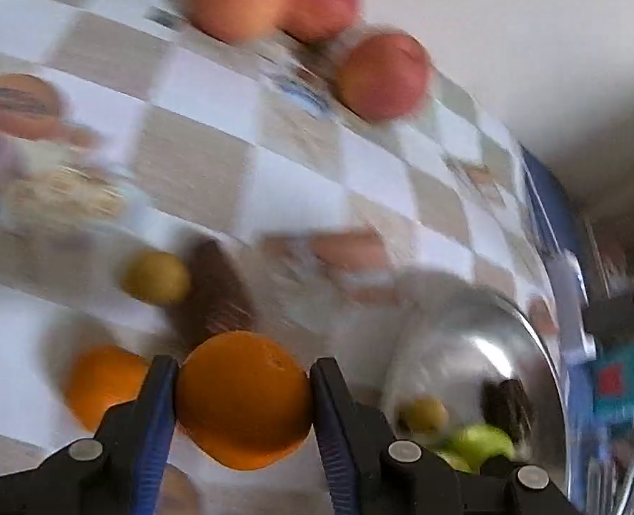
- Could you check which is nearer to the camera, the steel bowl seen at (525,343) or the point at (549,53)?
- The steel bowl seen at (525,343) is nearer.
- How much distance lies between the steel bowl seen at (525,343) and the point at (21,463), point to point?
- It comes to 340 mm.
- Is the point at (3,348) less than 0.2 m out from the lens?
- yes
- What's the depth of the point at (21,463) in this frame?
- Its depth is about 127 mm.
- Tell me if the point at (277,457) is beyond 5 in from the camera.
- no
